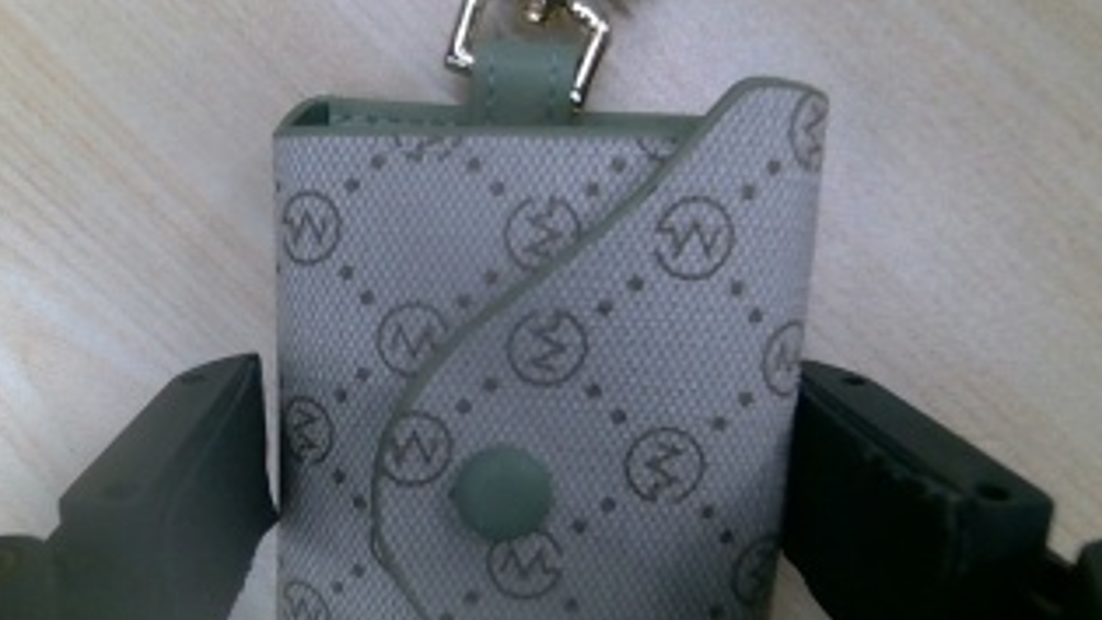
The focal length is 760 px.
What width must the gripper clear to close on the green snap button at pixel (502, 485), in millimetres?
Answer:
11 millimetres.
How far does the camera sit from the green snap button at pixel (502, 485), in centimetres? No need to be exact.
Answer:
8 centimetres.
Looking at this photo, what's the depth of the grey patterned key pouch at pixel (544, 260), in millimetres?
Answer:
82 millimetres.
